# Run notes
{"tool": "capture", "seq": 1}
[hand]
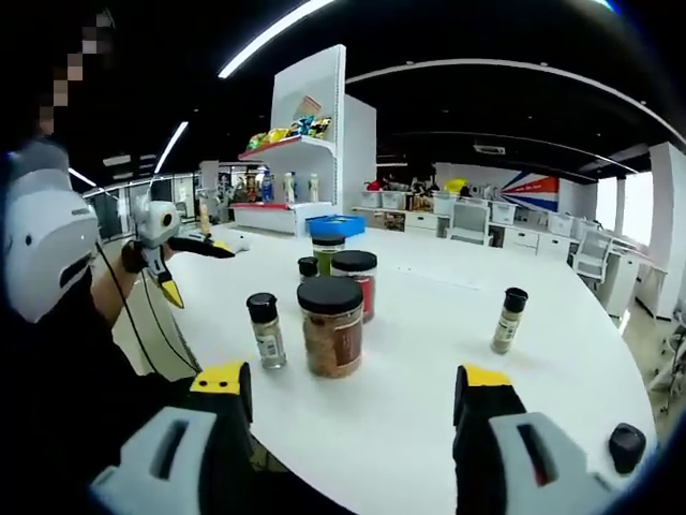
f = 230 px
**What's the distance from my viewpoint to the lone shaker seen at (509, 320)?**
28.8 cm

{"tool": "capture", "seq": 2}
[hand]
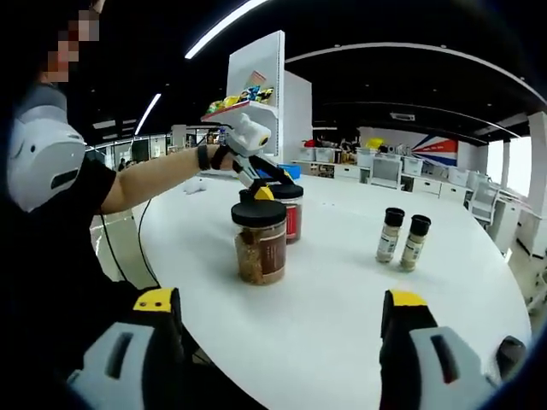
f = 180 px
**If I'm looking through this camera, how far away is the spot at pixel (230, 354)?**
14.7 cm

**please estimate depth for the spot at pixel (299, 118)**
325.1 cm

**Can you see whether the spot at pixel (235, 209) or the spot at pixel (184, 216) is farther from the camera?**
the spot at pixel (184, 216)

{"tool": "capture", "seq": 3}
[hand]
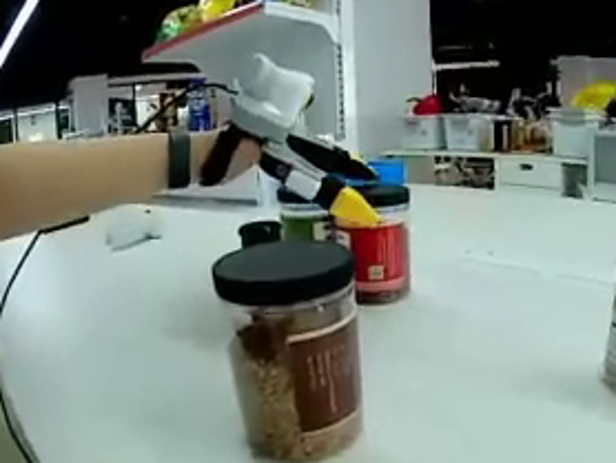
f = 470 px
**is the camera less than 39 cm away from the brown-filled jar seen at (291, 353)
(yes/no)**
yes

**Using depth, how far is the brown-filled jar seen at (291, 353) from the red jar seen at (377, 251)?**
25.9 cm

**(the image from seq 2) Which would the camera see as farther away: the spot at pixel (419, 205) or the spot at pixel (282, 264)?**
the spot at pixel (419, 205)

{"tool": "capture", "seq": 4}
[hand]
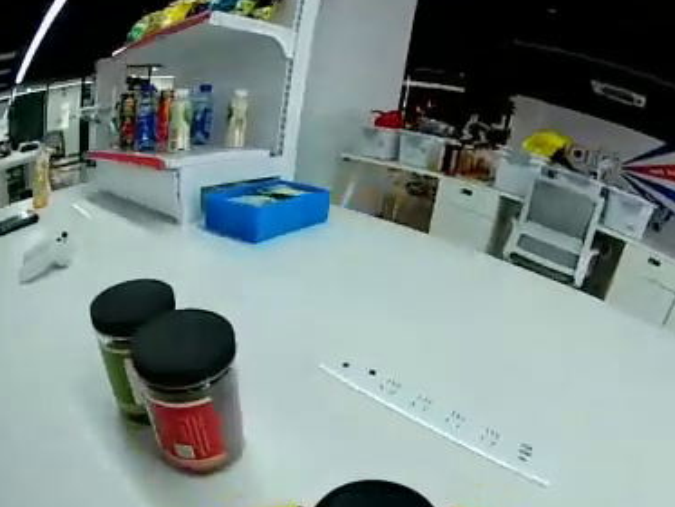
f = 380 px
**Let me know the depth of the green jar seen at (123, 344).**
28.3 cm

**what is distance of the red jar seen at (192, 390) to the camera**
24.2 cm

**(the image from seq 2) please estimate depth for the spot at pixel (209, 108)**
138.3 cm

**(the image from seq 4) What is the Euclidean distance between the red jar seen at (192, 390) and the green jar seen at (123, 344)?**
9.3 cm

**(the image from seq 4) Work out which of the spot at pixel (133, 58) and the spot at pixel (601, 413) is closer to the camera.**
the spot at pixel (601, 413)

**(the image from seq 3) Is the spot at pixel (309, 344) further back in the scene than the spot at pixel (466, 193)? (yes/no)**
no

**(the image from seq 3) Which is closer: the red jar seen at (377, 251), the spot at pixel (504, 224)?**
the red jar seen at (377, 251)

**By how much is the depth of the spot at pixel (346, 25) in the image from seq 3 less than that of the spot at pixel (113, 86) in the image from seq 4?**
377.5 cm

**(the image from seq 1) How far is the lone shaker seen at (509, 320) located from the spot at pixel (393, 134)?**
560.2 cm

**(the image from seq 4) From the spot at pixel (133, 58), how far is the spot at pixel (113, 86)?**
545.2 cm

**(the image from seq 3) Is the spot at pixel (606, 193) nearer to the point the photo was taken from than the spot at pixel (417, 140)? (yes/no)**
yes

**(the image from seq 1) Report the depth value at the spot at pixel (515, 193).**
611.1 cm

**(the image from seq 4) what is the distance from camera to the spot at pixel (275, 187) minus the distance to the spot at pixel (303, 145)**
-169.4 cm

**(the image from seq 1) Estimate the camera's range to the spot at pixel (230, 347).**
32.4 cm

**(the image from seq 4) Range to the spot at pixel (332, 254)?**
78.8 cm

